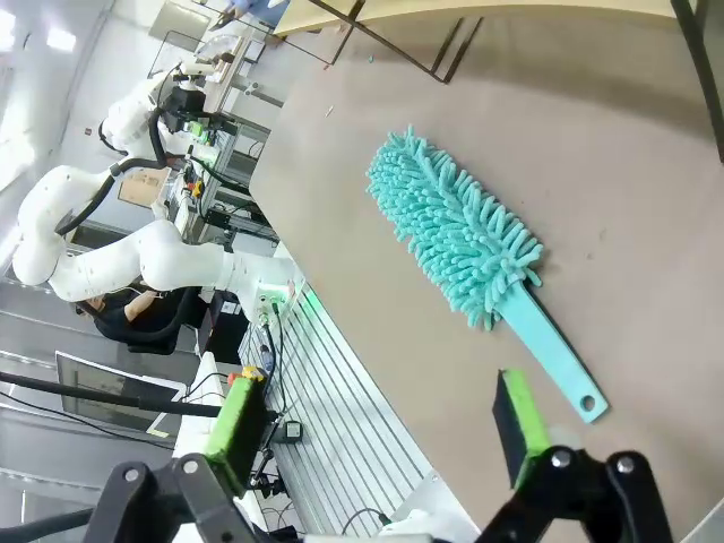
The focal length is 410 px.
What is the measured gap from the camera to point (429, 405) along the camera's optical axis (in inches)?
17.14

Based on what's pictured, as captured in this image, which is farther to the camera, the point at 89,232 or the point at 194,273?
the point at 89,232

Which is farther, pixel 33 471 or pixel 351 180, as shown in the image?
pixel 33 471

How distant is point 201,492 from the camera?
8.1 cm

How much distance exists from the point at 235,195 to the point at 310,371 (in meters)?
1.824

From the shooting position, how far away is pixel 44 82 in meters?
3.207

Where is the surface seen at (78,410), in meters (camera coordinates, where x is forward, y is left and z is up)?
(1.108, 0.965, -0.442)

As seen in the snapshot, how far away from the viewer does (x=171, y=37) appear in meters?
4.725

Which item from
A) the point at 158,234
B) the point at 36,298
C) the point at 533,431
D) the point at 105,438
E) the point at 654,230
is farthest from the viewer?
the point at 36,298

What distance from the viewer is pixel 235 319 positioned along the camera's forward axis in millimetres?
2335

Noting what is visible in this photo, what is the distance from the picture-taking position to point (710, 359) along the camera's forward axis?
21.6 cm

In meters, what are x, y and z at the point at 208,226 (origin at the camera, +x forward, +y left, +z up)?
(2.424, 0.961, 0.334)

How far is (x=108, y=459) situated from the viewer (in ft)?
8.523

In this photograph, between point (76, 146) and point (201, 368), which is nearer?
point (201, 368)

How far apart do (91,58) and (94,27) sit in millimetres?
525

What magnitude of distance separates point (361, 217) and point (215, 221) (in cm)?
199.5

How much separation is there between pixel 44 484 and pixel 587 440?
3.244m

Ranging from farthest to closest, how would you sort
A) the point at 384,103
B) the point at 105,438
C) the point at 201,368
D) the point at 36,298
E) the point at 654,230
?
the point at 36,298
the point at 105,438
the point at 201,368
the point at 384,103
the point at 654,230

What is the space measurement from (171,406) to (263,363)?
1.465 ft

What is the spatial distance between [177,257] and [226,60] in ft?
5.512

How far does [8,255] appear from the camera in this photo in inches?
137.30

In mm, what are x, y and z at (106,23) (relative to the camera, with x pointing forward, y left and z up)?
(4167, 3630, 3653)

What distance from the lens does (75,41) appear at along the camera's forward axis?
11.598ft
